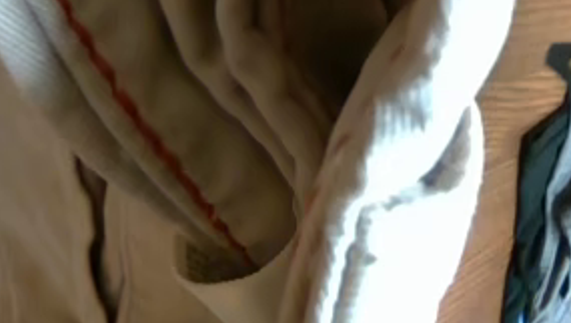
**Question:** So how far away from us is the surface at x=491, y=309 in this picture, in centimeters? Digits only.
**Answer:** 67.0

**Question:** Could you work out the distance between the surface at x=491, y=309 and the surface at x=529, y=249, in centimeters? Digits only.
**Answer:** 7.4

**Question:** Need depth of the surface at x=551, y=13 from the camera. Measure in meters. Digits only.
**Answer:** 0.543

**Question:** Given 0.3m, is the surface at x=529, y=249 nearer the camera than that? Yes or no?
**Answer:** no

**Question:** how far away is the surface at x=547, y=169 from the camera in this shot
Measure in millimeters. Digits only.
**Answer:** 626

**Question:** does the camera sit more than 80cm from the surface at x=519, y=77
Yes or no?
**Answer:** no

